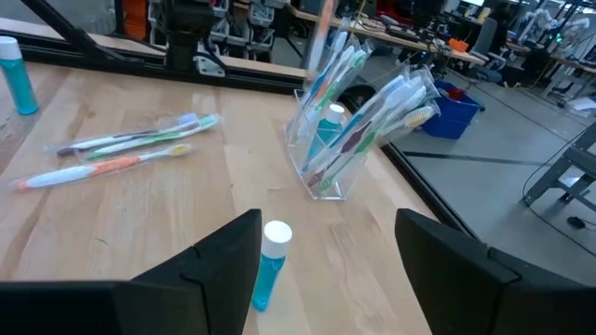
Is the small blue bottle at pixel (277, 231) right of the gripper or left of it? Left
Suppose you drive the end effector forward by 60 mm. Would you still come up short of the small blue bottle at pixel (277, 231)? Yes
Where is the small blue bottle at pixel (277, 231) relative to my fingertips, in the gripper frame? Left by 27 mm / down by 70 mm / forward by 103 mm
